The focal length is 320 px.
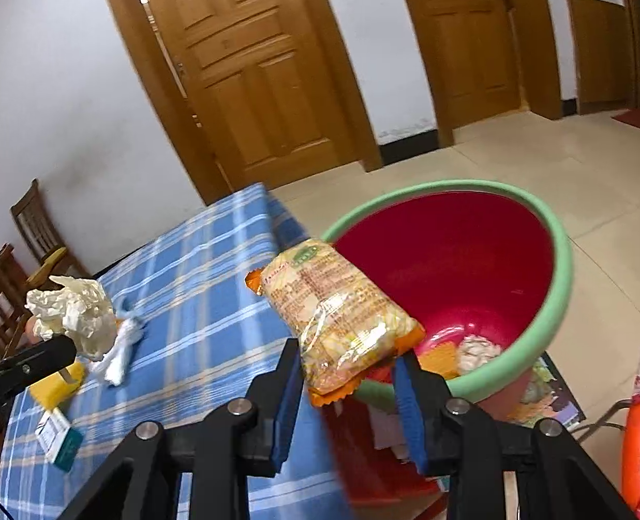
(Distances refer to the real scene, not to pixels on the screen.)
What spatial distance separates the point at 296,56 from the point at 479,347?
5.437 feet

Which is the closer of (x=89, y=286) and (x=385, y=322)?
(x=385, y=322)

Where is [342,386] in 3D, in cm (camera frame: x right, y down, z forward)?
(0.7, 4.3, 10.3)

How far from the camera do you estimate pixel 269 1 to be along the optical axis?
4.087 ft

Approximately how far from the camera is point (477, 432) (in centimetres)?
6.3

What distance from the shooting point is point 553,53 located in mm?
1244

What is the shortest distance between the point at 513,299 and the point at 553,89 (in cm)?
201.0

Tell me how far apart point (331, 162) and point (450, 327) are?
61.07 inches

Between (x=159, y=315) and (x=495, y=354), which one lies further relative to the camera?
(x=495, y=354)

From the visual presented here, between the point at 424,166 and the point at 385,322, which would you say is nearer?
the point at 385,322

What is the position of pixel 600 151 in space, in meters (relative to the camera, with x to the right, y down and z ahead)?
(1.477, -0.601, 1.120)

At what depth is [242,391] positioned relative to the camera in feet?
0.660

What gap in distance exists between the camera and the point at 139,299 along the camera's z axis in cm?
35.5

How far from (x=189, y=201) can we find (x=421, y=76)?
4.621ft

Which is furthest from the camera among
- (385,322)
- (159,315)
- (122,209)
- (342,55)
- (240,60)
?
(122,209)

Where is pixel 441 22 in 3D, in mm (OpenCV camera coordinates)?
(674, -1406, 1377)

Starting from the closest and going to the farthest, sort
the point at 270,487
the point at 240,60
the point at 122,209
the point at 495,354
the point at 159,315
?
the point at 270,487 → the point at 159,315 → the point at 495,354 → the point at 240,60 → the point at 122,209

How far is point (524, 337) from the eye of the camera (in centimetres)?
16.5

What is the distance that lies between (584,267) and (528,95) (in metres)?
1.663

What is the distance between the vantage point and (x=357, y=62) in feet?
4.305

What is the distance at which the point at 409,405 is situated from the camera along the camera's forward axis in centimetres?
8.6

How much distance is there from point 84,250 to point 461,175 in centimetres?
227.3

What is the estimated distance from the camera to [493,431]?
0.062 m
